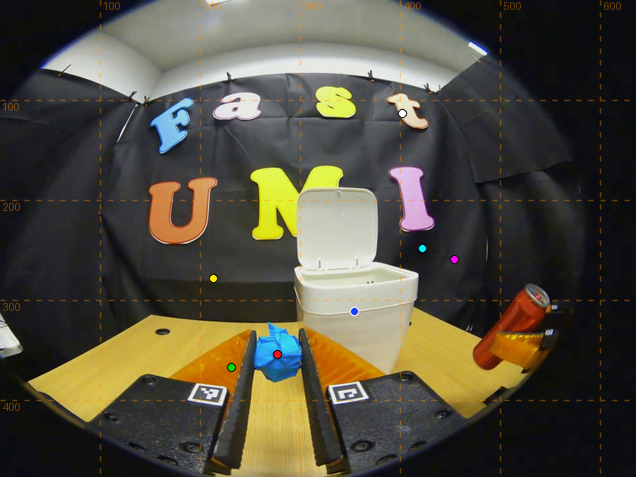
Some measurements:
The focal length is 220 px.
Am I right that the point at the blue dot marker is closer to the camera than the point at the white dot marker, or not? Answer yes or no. yes
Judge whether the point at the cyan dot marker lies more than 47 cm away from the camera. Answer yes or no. yes
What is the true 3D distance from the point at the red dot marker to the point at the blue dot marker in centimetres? 17.3
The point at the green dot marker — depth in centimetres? 8.2
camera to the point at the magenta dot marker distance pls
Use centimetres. 74.7
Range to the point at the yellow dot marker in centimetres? 63.7
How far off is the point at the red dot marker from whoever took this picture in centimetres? 10.7
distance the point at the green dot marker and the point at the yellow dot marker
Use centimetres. 63.9
